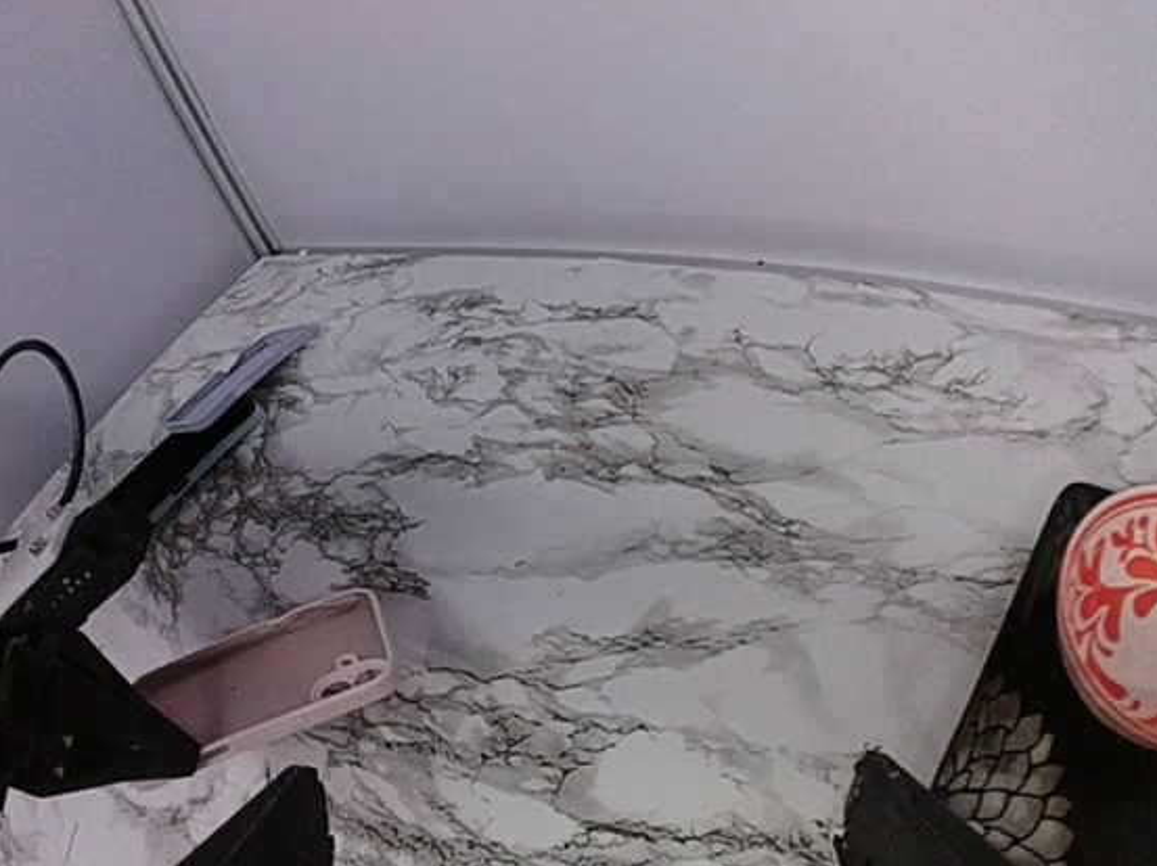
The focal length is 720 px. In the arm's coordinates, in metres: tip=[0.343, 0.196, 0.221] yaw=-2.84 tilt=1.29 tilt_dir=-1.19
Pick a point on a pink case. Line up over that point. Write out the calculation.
Pink case: pixel (289, 674)
Going straight down, the gripper lands: below the image
Gap right in the image: about -0.194 m
Gap up in the image: about 0.131 m
Image right, in the arm's axes = (cos(yaw), sin(yaw)) = (cos(-2.84), sin(-2.84)) = (-0.955, -0.297)
Image up, in the arm's axes = (-sin(yaw), cos(yaw)) = (0.297, -0.955)
Move = gap right * image right + gap up * image up = -0.194 * (-0.955, -0.297) + 0.131 * (0.297, -0.955) = (0.224, -0.067) m
Goal = tip + move = (0.343, 0.196) + (0.224, -0.067) = (0.567, 0.129) m
Length of the move = sqrt(0.224^2 + (-0.067)^2) = 0.234 m
Lined up before moving (within 0.02 m)? 0.234 >= 0.02, so no
